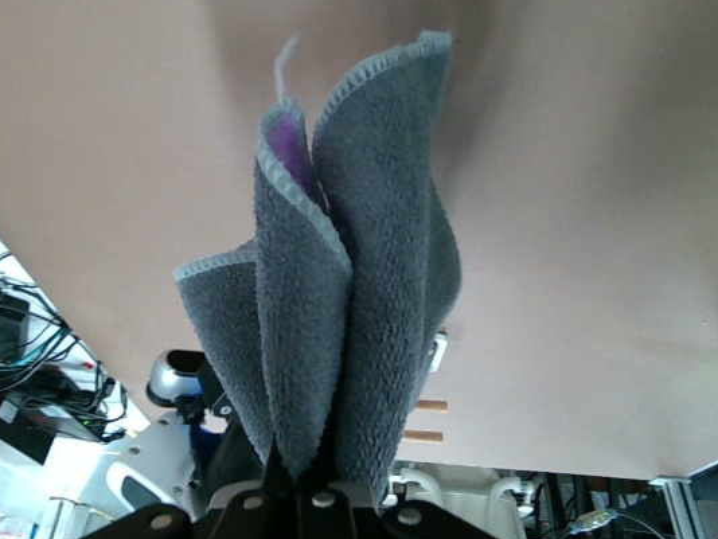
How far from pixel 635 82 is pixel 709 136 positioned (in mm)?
84

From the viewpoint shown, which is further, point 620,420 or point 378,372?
point 620,420

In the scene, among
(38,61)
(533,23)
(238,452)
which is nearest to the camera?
(238,452)

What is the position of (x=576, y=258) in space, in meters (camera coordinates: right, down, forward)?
(0.221, -0.011, 0.539)

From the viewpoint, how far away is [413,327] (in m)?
0.154

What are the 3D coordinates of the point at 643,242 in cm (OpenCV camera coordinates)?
(27.5, -2.6, 51.2)

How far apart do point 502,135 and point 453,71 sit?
0.072 m

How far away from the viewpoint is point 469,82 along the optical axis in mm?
395

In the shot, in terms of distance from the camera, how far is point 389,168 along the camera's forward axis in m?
0.155

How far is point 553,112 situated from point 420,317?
1.035 ft

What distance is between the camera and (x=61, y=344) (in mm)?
871

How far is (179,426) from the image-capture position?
0.387 meters

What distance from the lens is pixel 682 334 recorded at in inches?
24.71

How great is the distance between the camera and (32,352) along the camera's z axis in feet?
2.795

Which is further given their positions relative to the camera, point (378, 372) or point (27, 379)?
point (27, 379)

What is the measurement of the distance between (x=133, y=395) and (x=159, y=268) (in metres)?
0.450

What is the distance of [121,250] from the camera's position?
0.600 meters

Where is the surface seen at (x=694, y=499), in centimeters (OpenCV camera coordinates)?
(74.7, 51.3, 118.7)

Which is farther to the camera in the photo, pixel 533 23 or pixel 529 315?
pixel 529 315

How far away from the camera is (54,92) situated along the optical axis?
0.431 metres

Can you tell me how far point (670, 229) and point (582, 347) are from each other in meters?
0.224

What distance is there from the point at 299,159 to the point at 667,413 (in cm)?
84.1

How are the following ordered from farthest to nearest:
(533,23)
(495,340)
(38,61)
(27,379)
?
(27,379)
(495,340)
(38,61)
(533,23)
